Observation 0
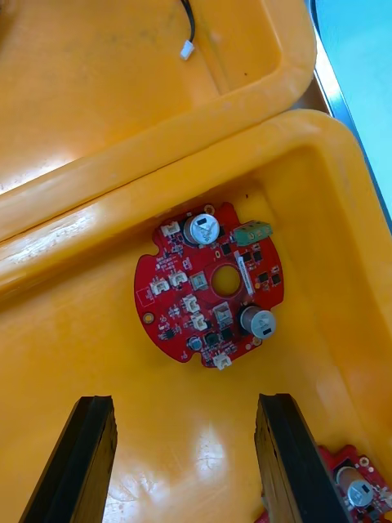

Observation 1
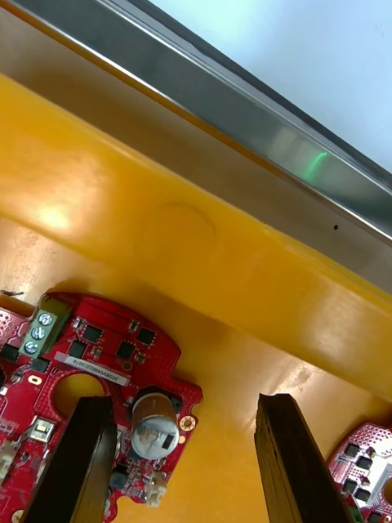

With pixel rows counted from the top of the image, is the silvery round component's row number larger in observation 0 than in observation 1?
No.

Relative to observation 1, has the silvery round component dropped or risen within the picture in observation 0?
Risen.

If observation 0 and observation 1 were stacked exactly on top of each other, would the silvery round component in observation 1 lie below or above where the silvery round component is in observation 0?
Below.

